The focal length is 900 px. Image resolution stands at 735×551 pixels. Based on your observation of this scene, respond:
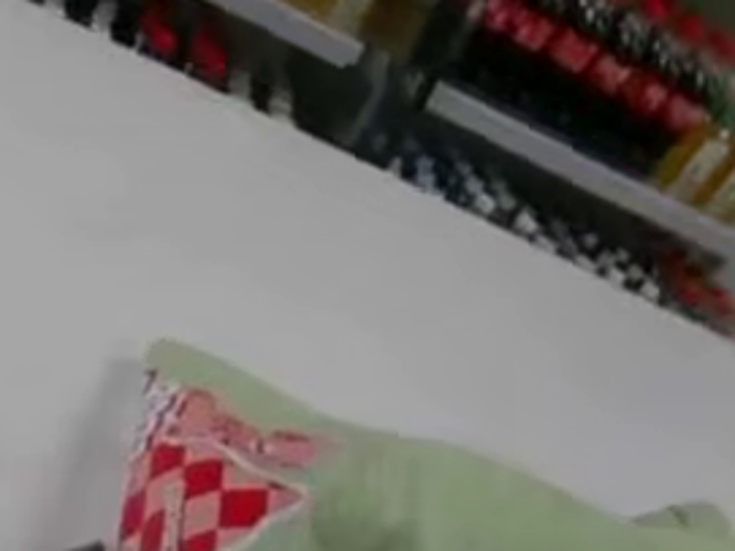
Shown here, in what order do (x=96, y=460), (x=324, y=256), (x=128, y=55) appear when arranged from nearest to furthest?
(x=96, y=460), (x=324, y=256), (x=128, y=55)

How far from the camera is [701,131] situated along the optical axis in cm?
148.0

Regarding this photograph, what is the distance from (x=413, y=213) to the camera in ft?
1.89

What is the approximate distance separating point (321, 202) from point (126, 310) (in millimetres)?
199

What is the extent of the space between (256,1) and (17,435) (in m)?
1.04

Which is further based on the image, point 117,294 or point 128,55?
point 128,55

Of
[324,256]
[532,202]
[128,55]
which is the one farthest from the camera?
[532,202]

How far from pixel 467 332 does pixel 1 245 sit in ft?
0.82

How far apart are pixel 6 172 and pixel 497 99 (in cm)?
110.1

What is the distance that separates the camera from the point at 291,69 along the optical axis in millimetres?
1495

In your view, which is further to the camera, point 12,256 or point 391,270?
point 391,270

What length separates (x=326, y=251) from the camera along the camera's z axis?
462 millimetres

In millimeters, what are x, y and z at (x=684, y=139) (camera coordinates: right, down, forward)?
(478, -203, 1488)

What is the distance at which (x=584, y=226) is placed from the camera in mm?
1711

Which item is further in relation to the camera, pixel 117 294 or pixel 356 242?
pixel 356 242

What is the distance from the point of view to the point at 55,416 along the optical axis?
261 millimetres

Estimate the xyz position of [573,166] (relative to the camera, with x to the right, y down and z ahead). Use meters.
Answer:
(0.305, -0.160, 1.445)

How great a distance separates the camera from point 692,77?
143.5 cm

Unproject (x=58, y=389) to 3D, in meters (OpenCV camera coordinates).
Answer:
(-0.098, 0.036, 0.272)

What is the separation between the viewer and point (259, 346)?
0.36 meters

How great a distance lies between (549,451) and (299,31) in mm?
934

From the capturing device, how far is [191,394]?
0.946 feet

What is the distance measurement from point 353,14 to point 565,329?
0.82 metres
